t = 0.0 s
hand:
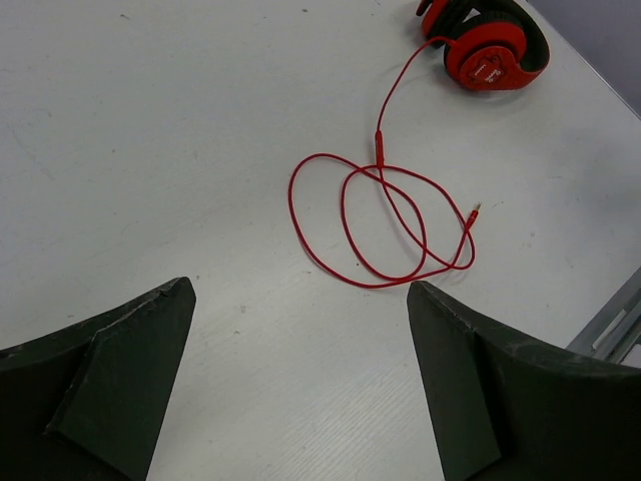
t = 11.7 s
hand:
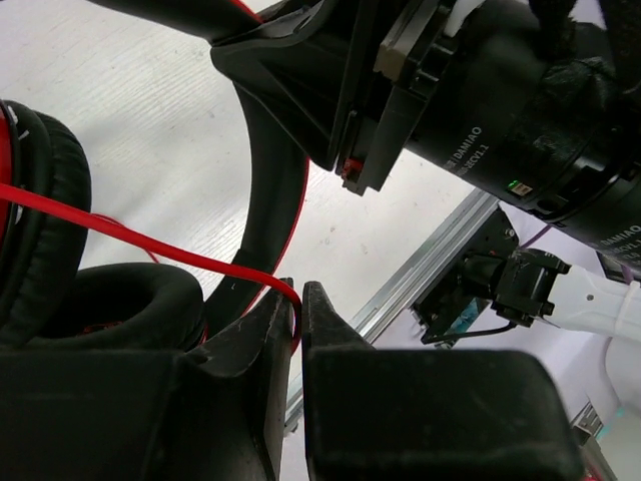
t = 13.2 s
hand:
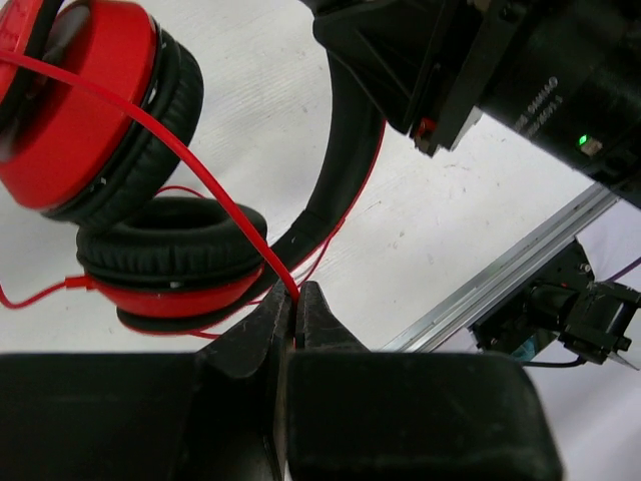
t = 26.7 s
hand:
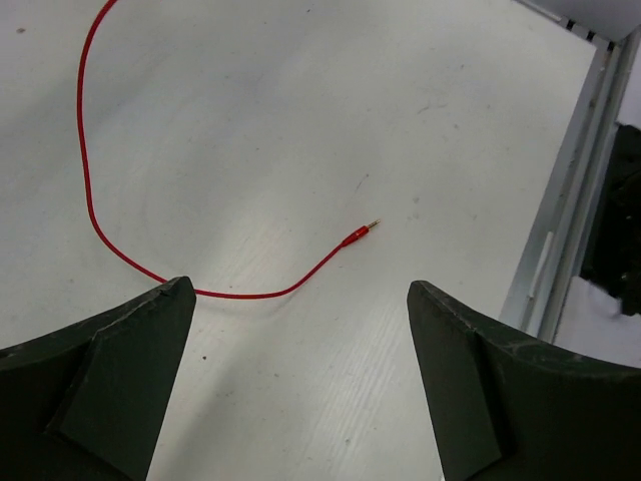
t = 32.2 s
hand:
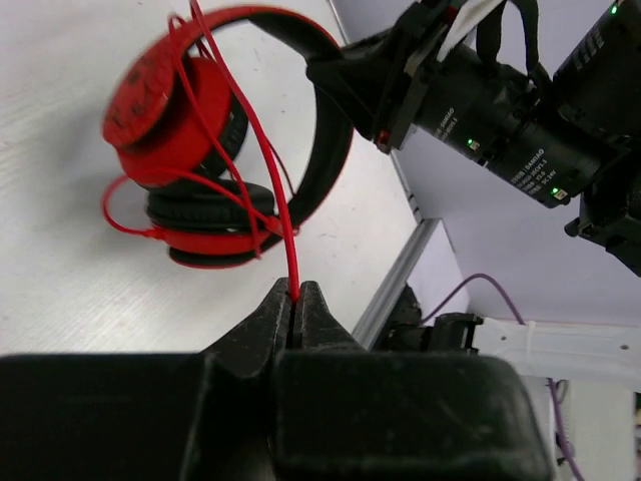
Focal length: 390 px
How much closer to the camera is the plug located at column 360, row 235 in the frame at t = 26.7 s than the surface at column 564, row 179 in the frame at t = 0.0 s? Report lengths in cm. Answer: 16.2
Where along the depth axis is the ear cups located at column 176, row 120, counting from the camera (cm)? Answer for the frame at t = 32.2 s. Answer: 21.6
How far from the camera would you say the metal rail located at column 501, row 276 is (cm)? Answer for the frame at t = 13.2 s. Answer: 52.3
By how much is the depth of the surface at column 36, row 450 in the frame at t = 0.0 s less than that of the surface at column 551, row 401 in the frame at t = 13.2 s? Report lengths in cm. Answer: 51.0
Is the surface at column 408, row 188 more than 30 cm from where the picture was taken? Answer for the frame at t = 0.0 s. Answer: Yes
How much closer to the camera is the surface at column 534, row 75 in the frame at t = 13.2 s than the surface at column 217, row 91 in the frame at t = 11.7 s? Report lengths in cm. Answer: 25.4
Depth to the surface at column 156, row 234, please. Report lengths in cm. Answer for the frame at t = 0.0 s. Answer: 32.8
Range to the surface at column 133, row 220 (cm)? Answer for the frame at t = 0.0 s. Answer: 32.7
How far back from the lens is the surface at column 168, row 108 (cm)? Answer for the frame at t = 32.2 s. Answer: 21.4
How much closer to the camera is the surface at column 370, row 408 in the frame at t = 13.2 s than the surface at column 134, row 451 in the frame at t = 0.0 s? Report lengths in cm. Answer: 7.3
